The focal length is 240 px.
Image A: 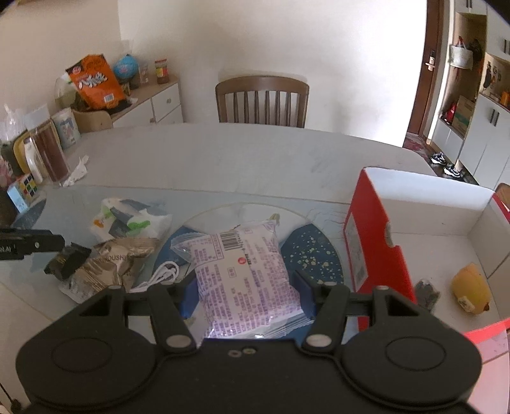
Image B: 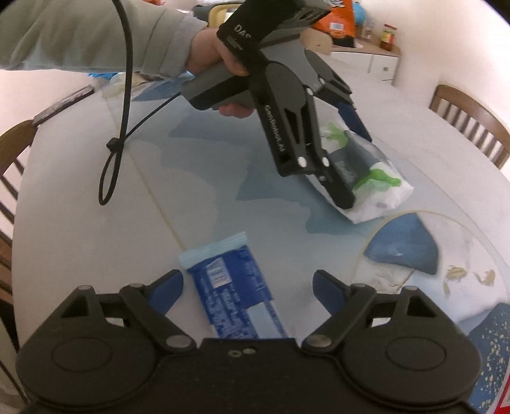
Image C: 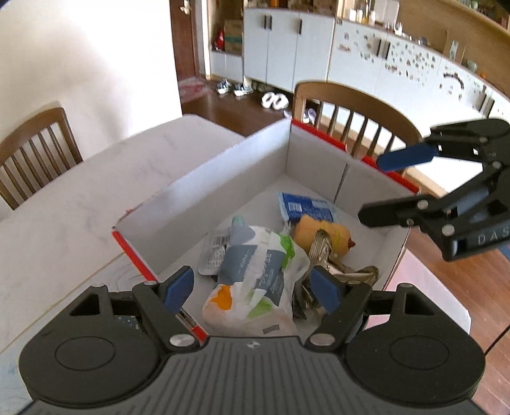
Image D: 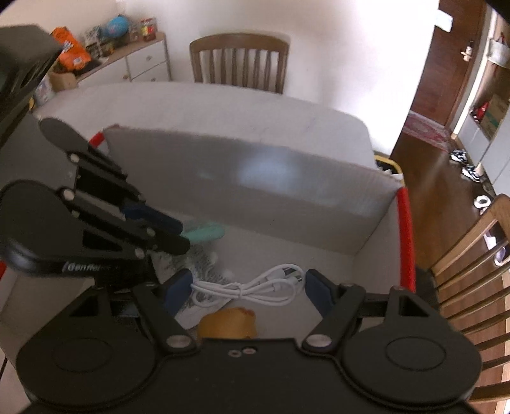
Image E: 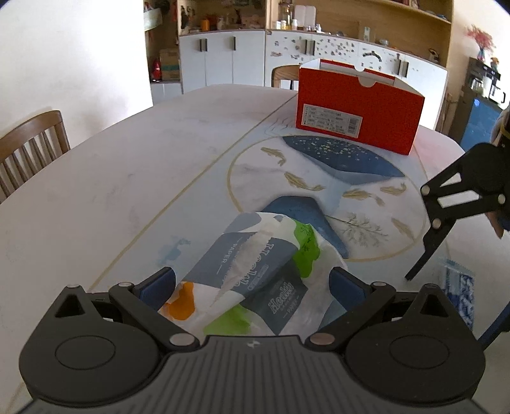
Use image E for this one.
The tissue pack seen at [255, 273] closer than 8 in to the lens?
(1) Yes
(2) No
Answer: (1) Yes
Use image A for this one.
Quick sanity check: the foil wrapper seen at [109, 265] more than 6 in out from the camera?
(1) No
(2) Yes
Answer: (2) Yes
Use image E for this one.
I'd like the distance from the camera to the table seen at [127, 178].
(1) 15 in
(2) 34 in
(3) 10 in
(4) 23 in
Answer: (3) 10 in
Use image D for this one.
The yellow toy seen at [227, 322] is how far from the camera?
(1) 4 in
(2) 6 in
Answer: (2) 6 in
